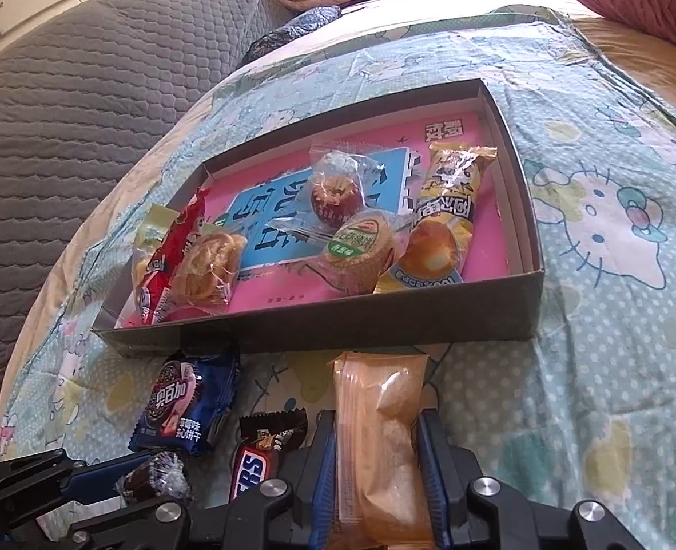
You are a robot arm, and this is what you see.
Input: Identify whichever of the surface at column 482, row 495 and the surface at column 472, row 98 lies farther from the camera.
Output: The surface at column 472, row 98.
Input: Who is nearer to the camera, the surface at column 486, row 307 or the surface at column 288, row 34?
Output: The surface at column 486, row 307.
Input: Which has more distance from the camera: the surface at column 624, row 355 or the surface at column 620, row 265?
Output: The surface at column 620, row 265.
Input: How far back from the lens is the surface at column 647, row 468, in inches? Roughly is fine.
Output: About 3 in.
